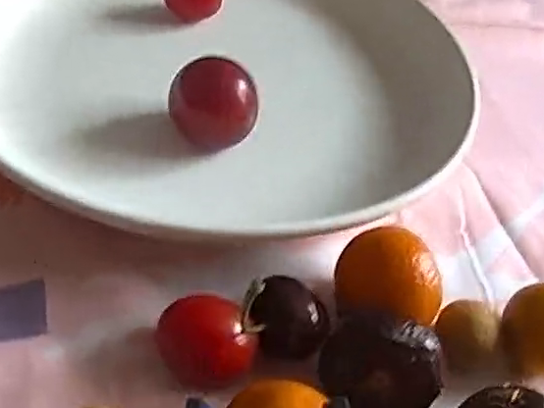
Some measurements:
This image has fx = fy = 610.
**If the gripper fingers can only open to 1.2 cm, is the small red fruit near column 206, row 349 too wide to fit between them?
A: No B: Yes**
B

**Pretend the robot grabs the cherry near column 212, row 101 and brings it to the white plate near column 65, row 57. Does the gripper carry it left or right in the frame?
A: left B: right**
A

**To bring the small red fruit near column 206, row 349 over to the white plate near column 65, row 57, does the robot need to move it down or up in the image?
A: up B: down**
A

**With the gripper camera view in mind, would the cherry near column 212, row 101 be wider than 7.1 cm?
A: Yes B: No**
B

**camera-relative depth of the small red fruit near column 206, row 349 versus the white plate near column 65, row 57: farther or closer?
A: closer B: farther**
A

